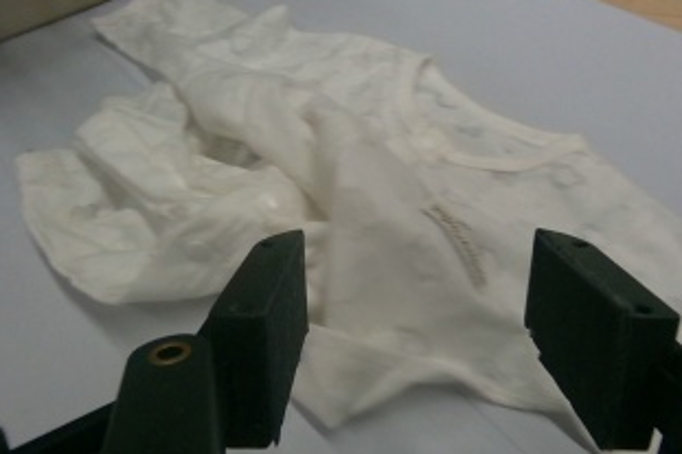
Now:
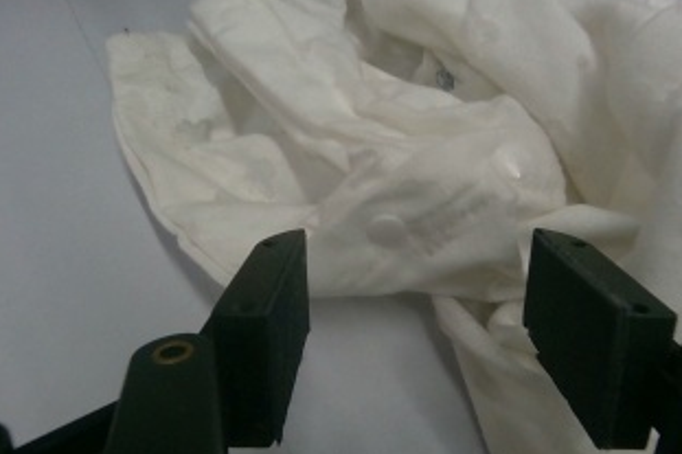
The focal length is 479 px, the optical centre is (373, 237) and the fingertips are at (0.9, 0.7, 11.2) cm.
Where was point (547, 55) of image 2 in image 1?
[287, 140]
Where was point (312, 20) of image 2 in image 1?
[160, 132]
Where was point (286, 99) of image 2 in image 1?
[139, 183]
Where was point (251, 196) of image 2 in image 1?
[123, 248]
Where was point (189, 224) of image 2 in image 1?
[78, 269]
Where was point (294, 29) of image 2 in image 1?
[148, 138]
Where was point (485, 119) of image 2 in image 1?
[258, 180]
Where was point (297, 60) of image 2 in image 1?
[149, 158]
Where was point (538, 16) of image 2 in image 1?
[284, 119]
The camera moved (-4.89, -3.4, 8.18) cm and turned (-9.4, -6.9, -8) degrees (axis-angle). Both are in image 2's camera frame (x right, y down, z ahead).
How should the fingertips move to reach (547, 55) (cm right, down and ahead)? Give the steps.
Match in image 1: (287, 140)
Lens distortion: small
Corrected for the turn = (287, 140) rotated by (9.4, 6.9, 8) degrees = (363, 49)
Shift in x = 363 − 547 = -184 px
Pixels from centre = 363 − 373 = -10 px
Depth = (focal length × move right − pixels from centre × move ahead) ÷ shift = (479 × (-4.89) − (-10) × 8.18) ÷ (-184) = (-2342.31 − (-81.8)) ÷ (-184) = -2260.51 ÷ (-184) = 12.3 cm
Right of the camera = (x − centre x) × depth ÷ focal length = (547 − 373) × 12.3 ÷ 479 = 4.5 cm
Down from the camera = (y − centre y) × depth ÷ focal length = (55 − 237) × 12.3 ÷ 479 = -4.7 cm
From the fingertips = (right, down, depth) − fingertips = (4.5, -4.7, 12.3) − (0.9, 0.7, 11.2) = (3.6, -5.4, 1.1) cm
Between the fingers? no
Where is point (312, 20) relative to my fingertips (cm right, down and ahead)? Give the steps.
Match in image 1: (160, 132)
Lens distortion: small
Corrected for the turn = (160, 132) rotated by (9.4, 6.9, 8) degrees = (238, 27)
Shift in x = 238 − 312 = -74 px
Pixels from centre = 238 − 373 = -135 px
Depth = (focal length × move right − pixels from centre × move ahead) ÷ shift = (479 × (-4.89) − (-135) × 8.18) ÷ (-74) = (-2342.31 − (-1104.3)) ÷ (-74) = -1238.01 ÷ (-74) = 16.7 cm
Right of the camera = (x − centre x) × depth ÷ focal length = (312 − 373) × 16.7 ÷ 479 = -2.1 cm
Down from the camera = (y − centre y) × depth ÷ focal length = (20 − 237) × 16.7 ÷ 479 = -7.6 cm
From the fingertips = (right, down, depth) − fingertips = (-2.1, -7.6, 16.7) − (0.9, 0.7, 11.2) = (-3.0, -8.3, 5.5) cm
Between the fingers? no
